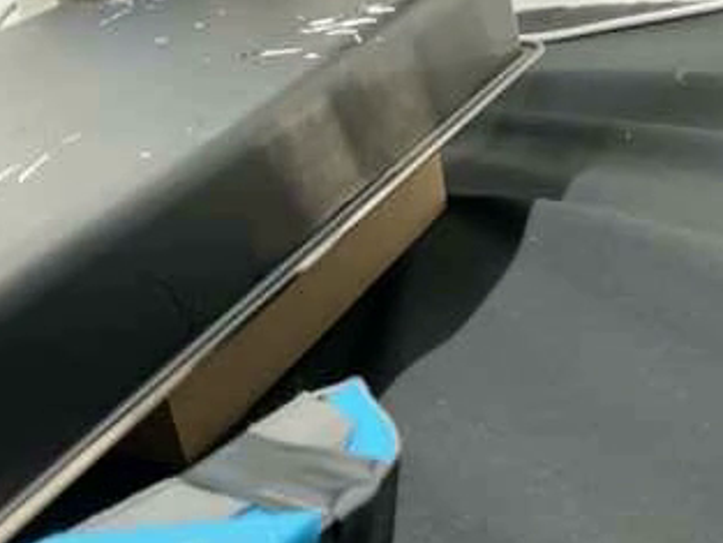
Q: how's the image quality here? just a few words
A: blurry and low-res
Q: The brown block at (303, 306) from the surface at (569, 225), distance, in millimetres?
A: Approx. 121 mm
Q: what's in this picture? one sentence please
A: a dark, shiny tray-like object with a thin rim is tilted over a brown block on a dark cloth-like surface, with a blue and grey taped gripper finger at the bottom.
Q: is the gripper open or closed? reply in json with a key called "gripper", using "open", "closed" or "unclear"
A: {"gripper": "unclear"}
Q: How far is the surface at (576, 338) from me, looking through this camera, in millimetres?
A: Approx. 366 mm
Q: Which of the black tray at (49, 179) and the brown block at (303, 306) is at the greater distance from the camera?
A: The brown block
